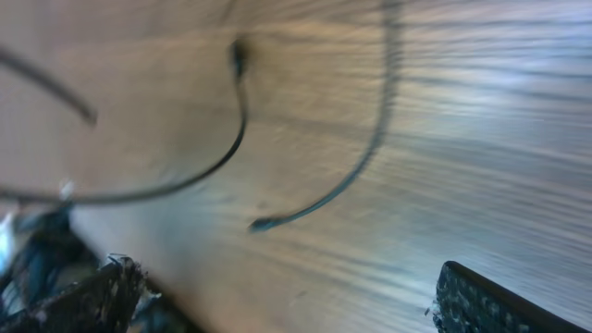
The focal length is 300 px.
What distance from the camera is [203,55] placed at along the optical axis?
0.311m

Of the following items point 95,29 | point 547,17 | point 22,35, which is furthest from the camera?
point 22,35

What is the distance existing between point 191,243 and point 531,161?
0.362 metres

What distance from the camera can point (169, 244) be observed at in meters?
0.428

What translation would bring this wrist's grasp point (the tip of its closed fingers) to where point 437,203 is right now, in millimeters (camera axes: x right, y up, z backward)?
(88, 12, -88)

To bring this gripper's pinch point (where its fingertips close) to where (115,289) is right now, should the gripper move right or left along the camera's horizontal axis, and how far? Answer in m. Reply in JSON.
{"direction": "left", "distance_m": 0.048}

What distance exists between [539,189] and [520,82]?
5.4 centimetres

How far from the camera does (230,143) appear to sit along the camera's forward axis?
30.3 cm

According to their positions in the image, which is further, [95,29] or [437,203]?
[95,29]

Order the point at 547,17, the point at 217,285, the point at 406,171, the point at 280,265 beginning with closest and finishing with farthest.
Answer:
the point at 547,17 → the point at 406,171 → the point at 280,265 → the point at 217,285

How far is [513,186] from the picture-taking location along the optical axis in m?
0.156

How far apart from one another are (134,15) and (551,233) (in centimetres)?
48.0

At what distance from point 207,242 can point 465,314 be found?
1.056ft

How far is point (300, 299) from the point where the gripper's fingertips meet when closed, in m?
0.198

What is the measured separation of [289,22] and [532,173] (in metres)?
0.189

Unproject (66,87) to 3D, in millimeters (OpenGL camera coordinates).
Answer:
(-486, 166, -636)

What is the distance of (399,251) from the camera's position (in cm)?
20.4

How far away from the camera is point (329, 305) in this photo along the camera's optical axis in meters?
0.251

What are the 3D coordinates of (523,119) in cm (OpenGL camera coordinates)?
(11.6, 2.3, -15.0)

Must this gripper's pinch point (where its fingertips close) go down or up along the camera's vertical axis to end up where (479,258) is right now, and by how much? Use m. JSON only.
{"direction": "down", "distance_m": 0.019}

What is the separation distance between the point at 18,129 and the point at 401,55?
1.058 metres

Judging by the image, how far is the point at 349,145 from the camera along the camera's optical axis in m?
0.216

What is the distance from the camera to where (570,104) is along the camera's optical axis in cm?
13.8

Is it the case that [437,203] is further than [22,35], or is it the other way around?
[22,35]

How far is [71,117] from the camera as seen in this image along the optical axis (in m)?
0.645

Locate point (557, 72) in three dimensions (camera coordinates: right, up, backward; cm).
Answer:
(12.3, 4.3, -13.9)

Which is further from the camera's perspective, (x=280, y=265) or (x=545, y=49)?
(x=280, y=265)
